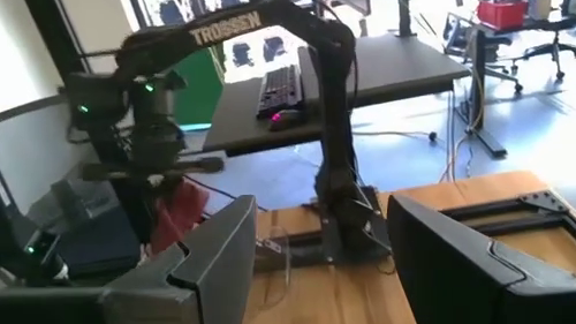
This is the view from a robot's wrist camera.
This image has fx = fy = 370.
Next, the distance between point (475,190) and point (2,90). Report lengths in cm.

293.2 cm.

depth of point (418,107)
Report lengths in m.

3.078 m.

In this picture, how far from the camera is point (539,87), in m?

3.063 m.

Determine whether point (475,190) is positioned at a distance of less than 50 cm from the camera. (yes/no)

No.

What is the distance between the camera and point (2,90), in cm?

249.1 cm.

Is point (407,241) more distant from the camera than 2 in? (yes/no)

Yes.

